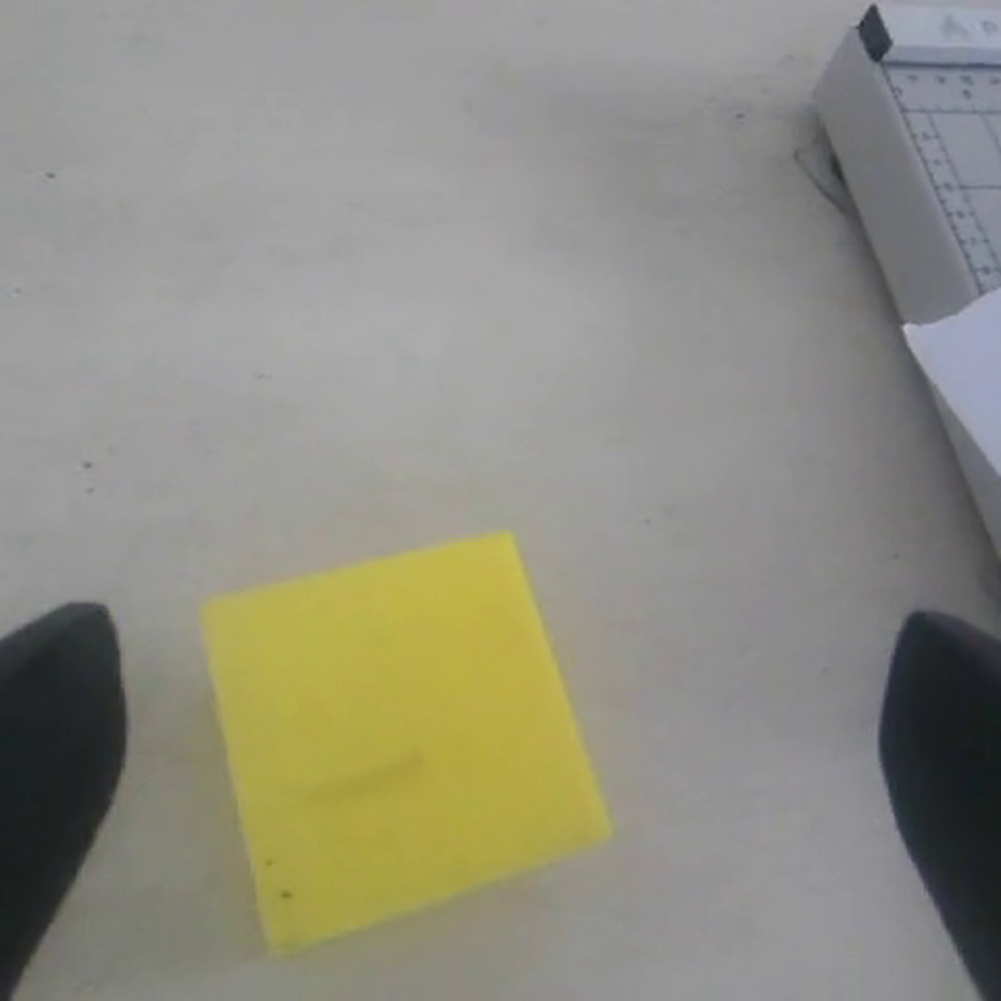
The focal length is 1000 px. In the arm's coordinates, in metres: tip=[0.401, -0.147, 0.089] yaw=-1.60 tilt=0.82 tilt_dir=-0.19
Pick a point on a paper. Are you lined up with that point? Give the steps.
Paper: pixel (411, 766)
Where the gripper would land if lowered vertically: (440, 771)
Offset right in the image ≈ -0.005 m
Offset up in the image ≈ 0.000 m
Image right, in the arm's axes = (cos(yaw), sin(yaw)) = (cos(-1.60), sin(-1.60)) = (-0.029, -1.000)
Image up, in the arm's axes = (-sin(yaw), cos(yaw)) = (1.000, -0.029)
Move = offset right × image right + offset up × image up = -0.005 × (-0.029, -1.000) + 0.000 × (1.000, -0.029) = (0.000, 0.005) m
Goal = tip + move = (0.401, -0.147) + (0.000, 0.005) = (0.401, -0.142) m
Distance to move = √(0.000² + 0.005²) = 0.005 m
Lined up (within 0.02 m)? 0.005 < 0.02, so yes
